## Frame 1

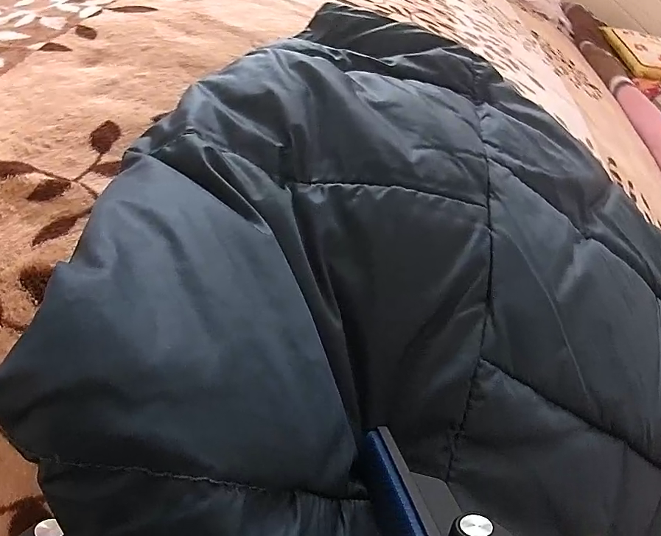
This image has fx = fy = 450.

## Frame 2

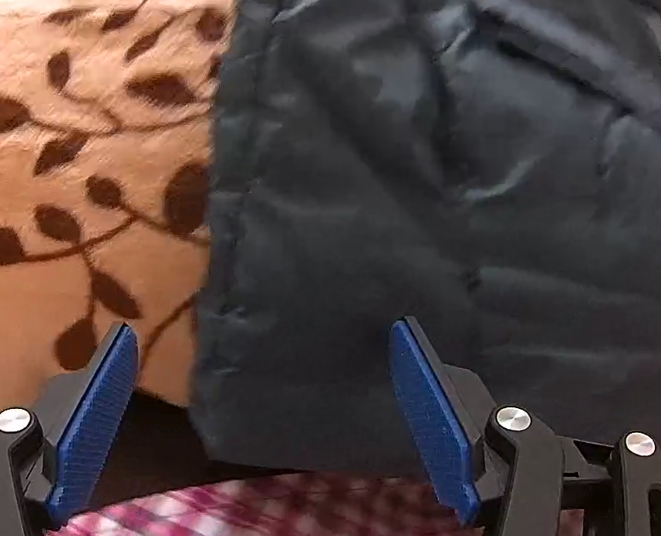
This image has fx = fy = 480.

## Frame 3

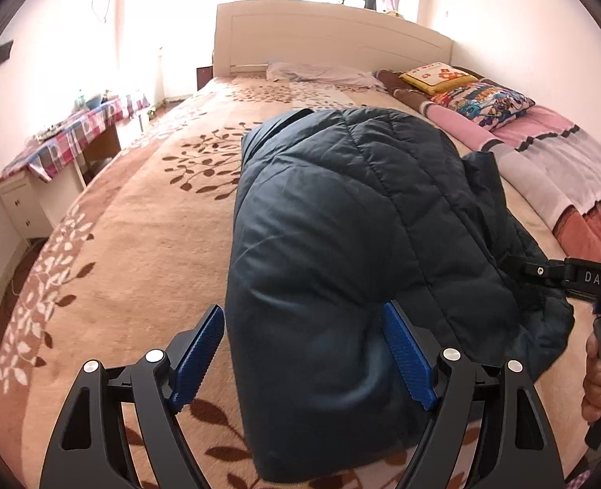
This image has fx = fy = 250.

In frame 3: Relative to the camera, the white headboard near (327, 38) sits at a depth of 121.1 cm.
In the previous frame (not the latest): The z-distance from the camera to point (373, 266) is 14.3 cm.
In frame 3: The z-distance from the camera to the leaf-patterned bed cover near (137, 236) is 26.8 cm.
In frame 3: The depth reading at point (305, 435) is 9.1 cm.
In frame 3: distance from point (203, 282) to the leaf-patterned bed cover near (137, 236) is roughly 12.4 cm
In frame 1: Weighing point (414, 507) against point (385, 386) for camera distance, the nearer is point (414, 507).
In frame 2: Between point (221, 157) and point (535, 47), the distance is 15.1 cm.
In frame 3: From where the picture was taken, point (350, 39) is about 121.4 cm away.
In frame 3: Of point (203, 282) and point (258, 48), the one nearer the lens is point (203, 282).
